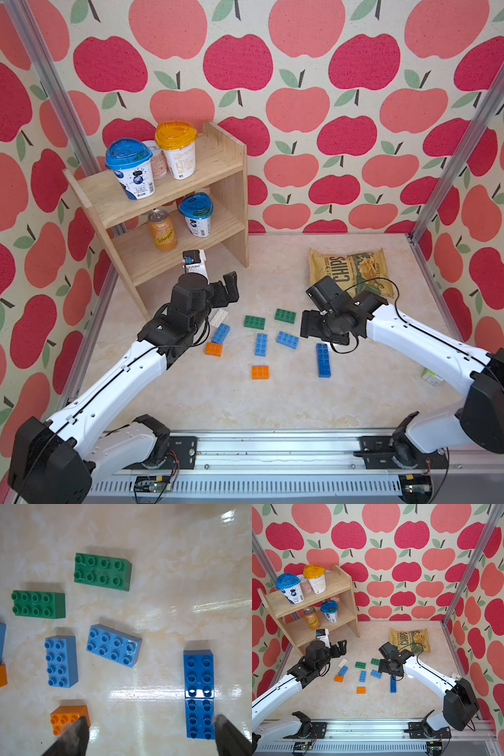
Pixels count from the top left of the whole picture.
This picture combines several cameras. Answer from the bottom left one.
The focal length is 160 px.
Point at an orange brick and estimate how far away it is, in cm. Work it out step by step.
Position in the image: (66, 715)
Endpoints: (50, 723), (88, 714)
Size in the image = √((88 - 50)² + (723 - 714)²) = 39 px
True size ≈ 5.3 cm
Depth = focal length · true size / size in the image = 160 · 5.3 / 39 = 21.7 cm
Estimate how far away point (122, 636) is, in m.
0.193
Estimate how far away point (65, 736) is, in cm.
7.7
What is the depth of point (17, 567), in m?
0.230
